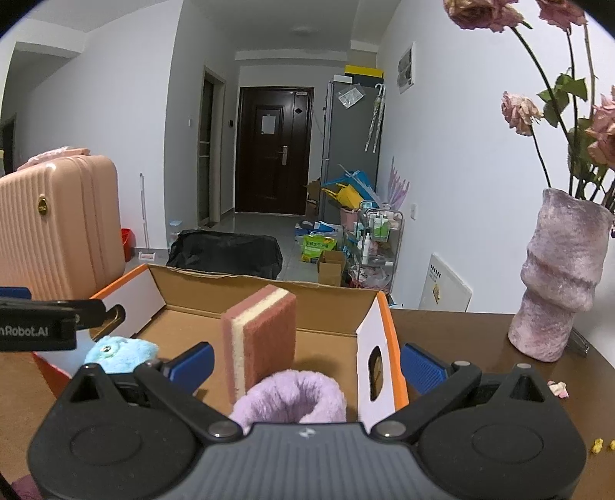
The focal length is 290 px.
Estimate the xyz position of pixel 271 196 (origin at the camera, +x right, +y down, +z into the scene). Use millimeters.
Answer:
(-609, -1330, 4566)

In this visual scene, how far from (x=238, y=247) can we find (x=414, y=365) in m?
1.055

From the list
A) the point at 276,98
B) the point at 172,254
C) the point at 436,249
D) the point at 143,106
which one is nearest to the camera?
the point at 172,254

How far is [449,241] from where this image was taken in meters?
1.138

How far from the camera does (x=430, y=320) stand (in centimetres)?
41.6

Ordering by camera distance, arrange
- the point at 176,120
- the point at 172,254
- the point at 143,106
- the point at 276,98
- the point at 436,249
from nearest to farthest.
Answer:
the point at 172,254, the point at 436,249, the point at 143,106, the point at 176,120, the point at 276,98

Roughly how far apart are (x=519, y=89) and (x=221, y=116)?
149.53 inches

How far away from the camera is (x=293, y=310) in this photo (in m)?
0.247

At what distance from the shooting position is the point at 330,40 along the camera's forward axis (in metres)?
2.914

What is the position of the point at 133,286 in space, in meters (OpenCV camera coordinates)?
(-0.234, 0.012, 0.332)

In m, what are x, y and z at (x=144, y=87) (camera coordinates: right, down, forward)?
(-1.532, -1.769, 1.900)

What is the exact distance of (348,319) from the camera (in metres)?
0.357

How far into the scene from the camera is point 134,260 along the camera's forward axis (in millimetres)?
2542

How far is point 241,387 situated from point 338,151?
274.7 centimetres

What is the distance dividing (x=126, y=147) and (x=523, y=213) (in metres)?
2.995

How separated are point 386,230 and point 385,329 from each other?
1.542 metres

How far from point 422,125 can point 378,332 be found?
1.610 meters

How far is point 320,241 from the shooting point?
2.544 meters

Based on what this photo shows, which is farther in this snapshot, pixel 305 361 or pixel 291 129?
pixel 291 129

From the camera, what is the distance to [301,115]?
13.123 feet

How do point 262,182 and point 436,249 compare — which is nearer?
point 436,249

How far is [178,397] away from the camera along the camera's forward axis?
2.61 inches
